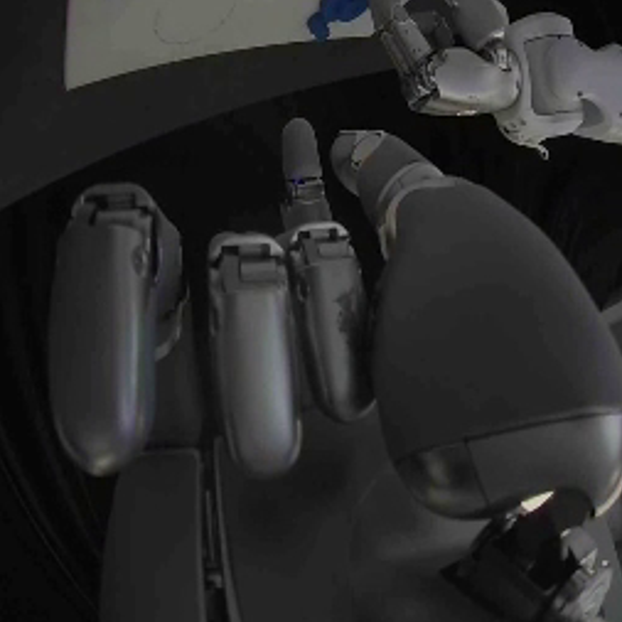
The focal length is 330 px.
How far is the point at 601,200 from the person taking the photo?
0.949 metres

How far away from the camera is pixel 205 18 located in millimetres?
199

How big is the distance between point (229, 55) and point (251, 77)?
0.241ft

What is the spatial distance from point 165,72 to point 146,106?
0.047 m

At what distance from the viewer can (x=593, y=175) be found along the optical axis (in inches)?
36.09

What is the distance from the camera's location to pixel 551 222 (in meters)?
0.993

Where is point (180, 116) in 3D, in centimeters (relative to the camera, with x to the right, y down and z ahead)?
(-15.4, -16.4, 33.4)

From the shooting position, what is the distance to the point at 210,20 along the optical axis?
20.4 centimetres

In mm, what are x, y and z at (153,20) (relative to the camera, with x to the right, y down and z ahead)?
(-114, -143, 173)

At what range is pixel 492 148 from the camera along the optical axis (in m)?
0.895

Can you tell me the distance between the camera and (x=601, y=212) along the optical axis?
3.183 feet

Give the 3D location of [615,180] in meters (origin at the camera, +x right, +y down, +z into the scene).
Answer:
(1.205, -0.349, 0.891)

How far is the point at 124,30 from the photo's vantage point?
16.5 cm

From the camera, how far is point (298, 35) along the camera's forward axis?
0.969ft

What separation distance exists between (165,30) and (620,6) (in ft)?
4.869
